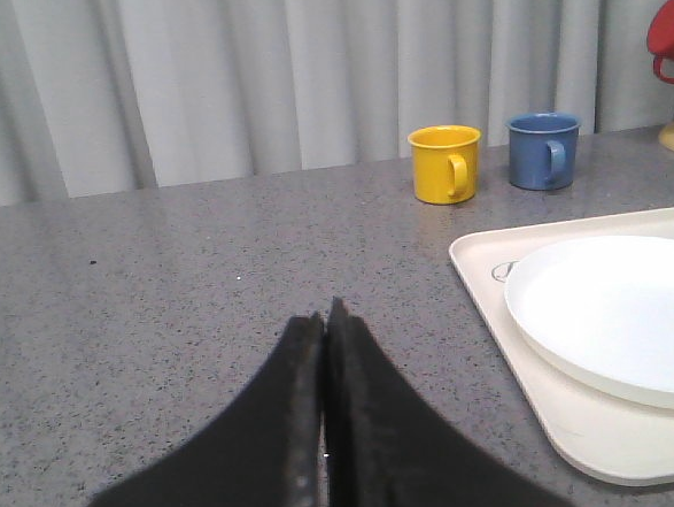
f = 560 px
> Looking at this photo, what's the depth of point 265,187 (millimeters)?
709
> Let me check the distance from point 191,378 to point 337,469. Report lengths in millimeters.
316
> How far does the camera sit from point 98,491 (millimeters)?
309
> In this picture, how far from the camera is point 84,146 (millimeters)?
713
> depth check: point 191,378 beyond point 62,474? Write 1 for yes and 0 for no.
1
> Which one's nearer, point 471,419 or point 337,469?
point 337,469
